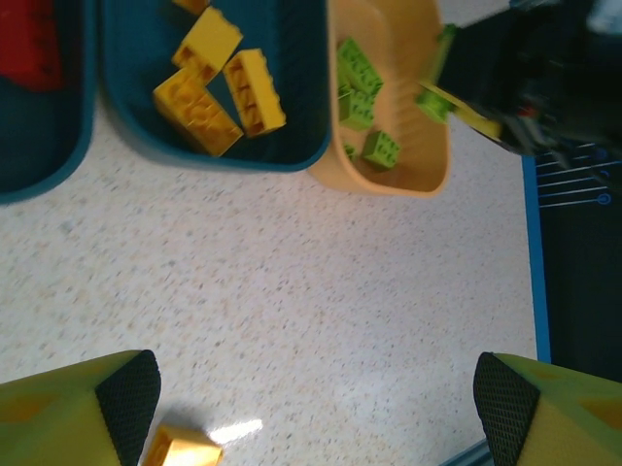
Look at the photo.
[request] To bring the green lego at (x=381, y=150) to the red lego at (x=29, y=43), is the motion to the right or to the left in the image?
[reply] left
[request] In terms of the image's left and right, which way does the green lego at (x=381, y=150) go to reach the orange-yellow lego at (x=185, y=102)?
[reply] left
[request] Which vertical direction in the image takes the gripper away from the red lego at (x=29, y=43), down or up?
[reply] down
[request] Camera-relative depth: does the green lego at (x=381, y=150) move closer or farther to get to the red lego at (x=29, y=43)?
[reply] closer
[request] Does pushing the gripper 50 cm ahead make its fingertips overshoot the orange-yellow lego at (x=185, y=102)?
[reply] yep
[request] In this photo, would you say the red lego at (x=29, y=43) is down or up from the green lego at (x=381, y=150)?
[reply] up
